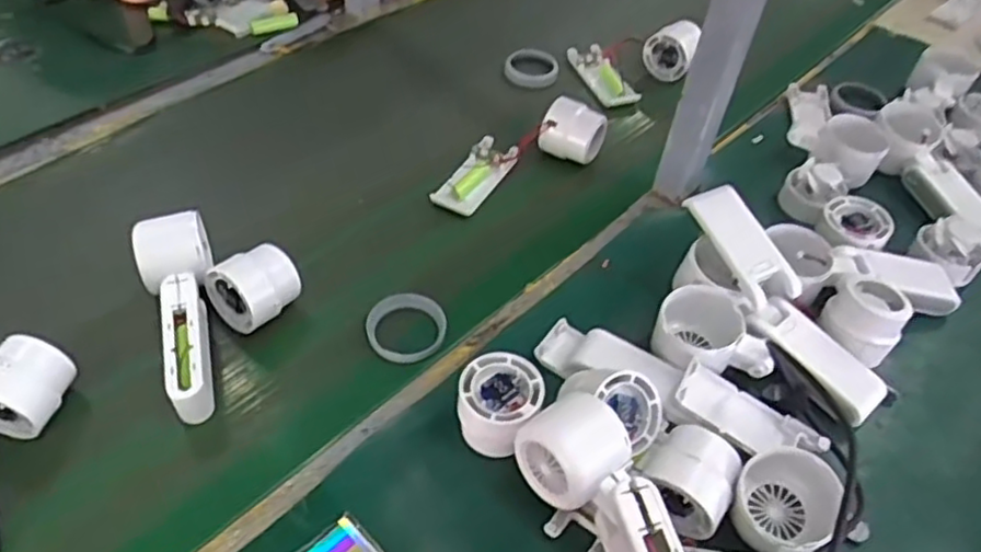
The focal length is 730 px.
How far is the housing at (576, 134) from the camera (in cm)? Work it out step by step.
Edges: (542, 119), (603, 143)
Actual size ≈ 6.3 cm
Apparent size = √((603 - 542)² + (143 - 119)²) = 66 px
Depth = focal length × actual size / apparent size = 730 × 6.3 / 66 = 69.7 cm
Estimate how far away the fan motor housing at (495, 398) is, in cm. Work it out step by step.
Edges: (501, 351), (501, 458)
Actual size ≈ 7.1 cm
Apparent size = 458 - 351 = 107 px
Depth = focal length × actual size / apparent size = 730 × 7.1 / 107 = 48.4 cm
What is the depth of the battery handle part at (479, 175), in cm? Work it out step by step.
Edges: (514, 145), (453, 212)
Actual size ≈ 8.6 cm
Apparent size = √((514 - 453)² + (212 - 145)²) = 91 px
Depth = focal length × actual size / apparent size = 730 × 8.6 / 91 = 69.0 cm
